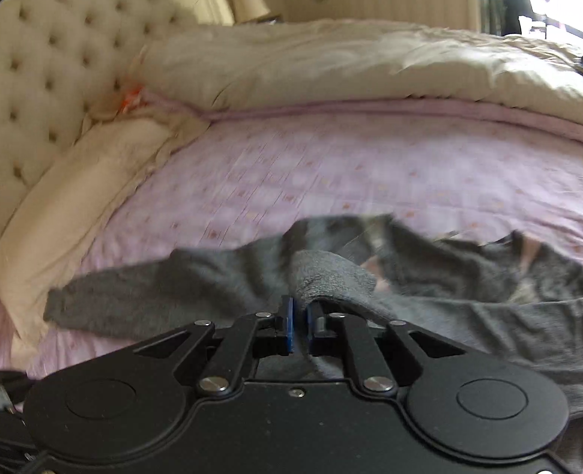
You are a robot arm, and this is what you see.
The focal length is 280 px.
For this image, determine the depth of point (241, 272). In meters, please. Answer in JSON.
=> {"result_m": 0.316}
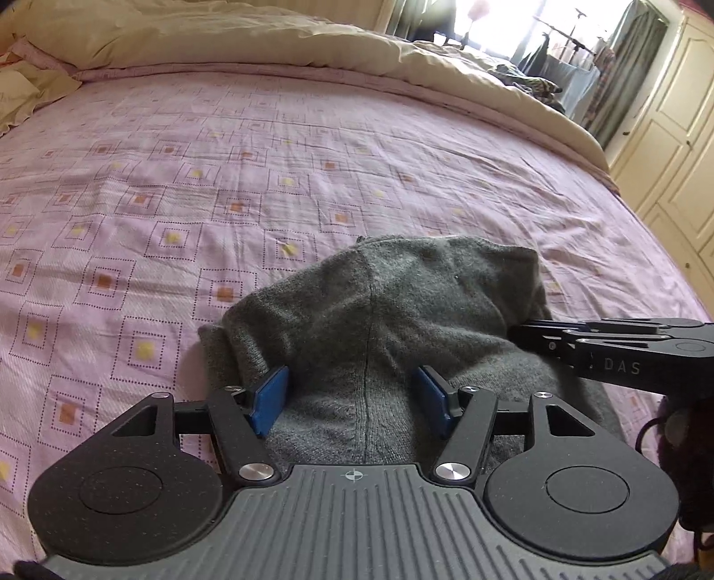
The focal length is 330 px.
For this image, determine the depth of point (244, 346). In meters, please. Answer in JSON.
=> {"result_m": 0.143}
